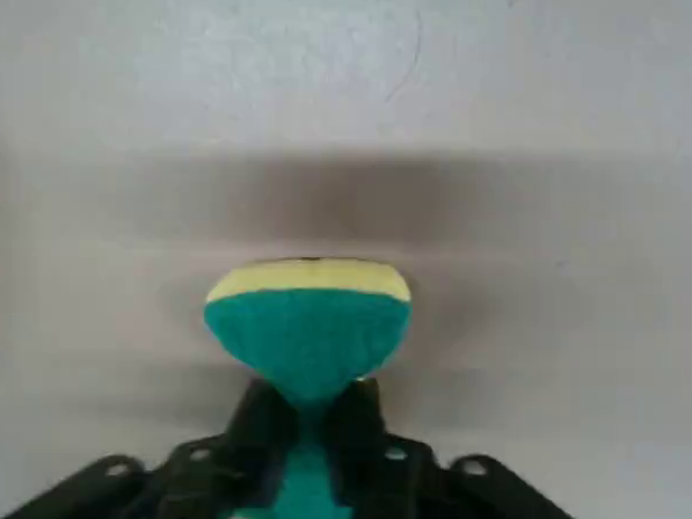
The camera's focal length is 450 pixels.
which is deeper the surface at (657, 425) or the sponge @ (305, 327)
surface at (657, 425)
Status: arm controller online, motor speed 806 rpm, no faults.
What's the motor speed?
The motor speed is 806 rpm.
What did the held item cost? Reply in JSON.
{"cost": null, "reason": "The price can't be told from the photo."}
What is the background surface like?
It is a plain, pale grey surface with a few faint marks.
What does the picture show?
Black gripper fingers pinch a soft, sponge-like teal object with a yellow end, in front of a pale surface with blurry shadows.
